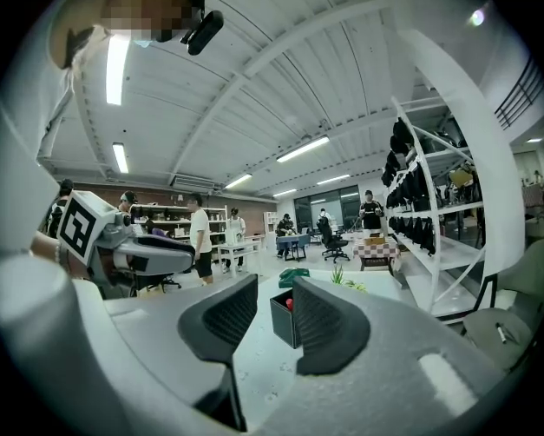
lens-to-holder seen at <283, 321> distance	0.27 m
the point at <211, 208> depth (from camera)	4.13 m
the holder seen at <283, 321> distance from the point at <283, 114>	2.50 m
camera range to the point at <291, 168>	3.87 m
